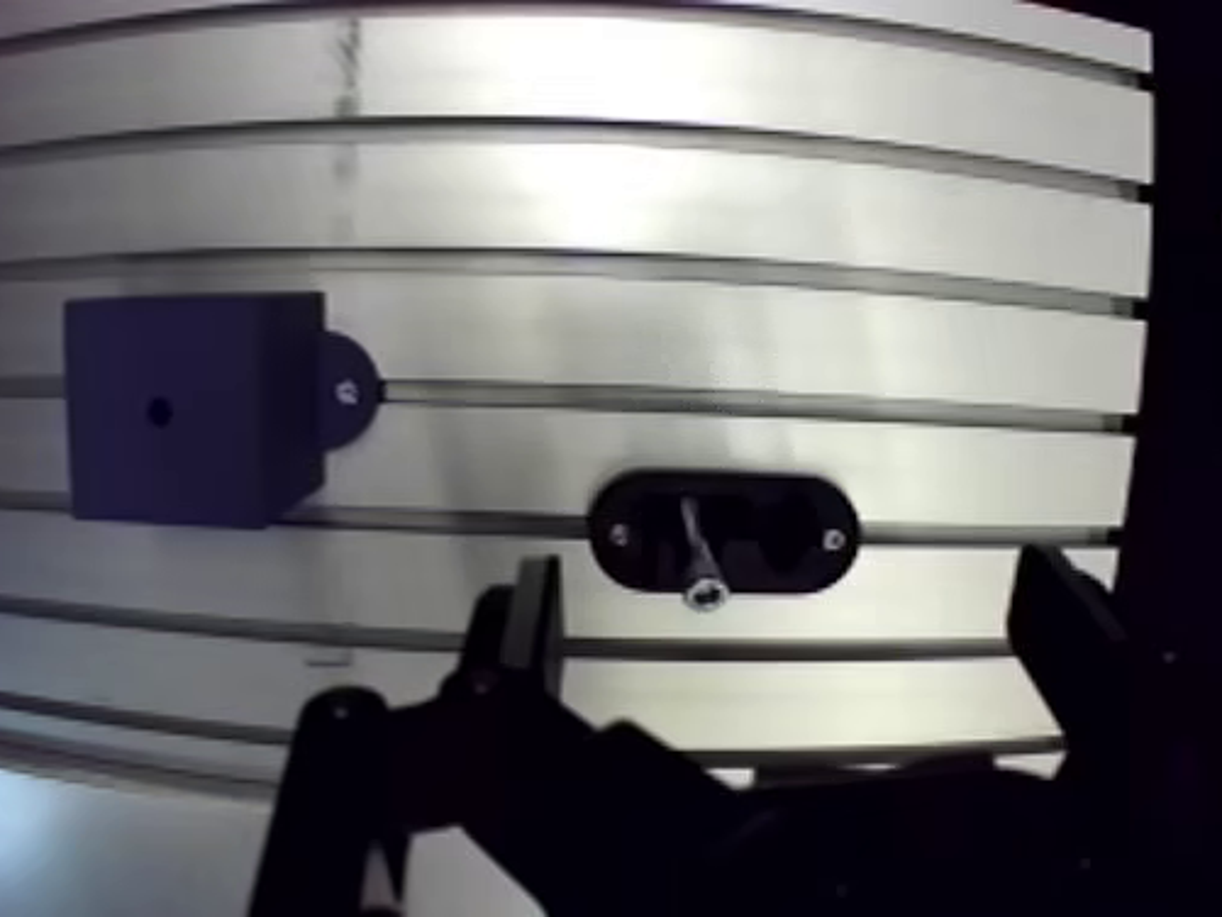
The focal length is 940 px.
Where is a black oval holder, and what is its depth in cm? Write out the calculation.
Pixel: (786, 535)
Opposite edges: (589, 536), (859, 536)
Span in the image = 859 - 589 = 270 px
Physical span ≈ 10.2 cm
Depth = focal length × physical span / span in the image = 940 × 10.2 / 270 = 35.5 cm
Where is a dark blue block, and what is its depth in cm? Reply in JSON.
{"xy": [184, 408], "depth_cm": 27.4}
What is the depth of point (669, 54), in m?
0.325
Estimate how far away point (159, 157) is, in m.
0.323
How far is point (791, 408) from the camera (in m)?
0.359
